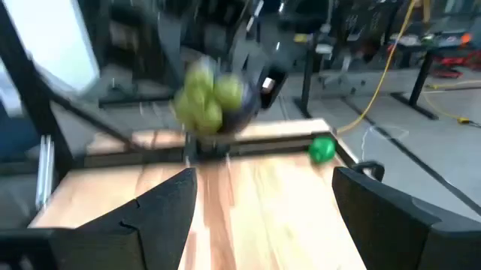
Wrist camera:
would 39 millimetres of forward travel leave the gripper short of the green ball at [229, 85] yes
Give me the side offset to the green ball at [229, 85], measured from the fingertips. 22 millimetres to the left
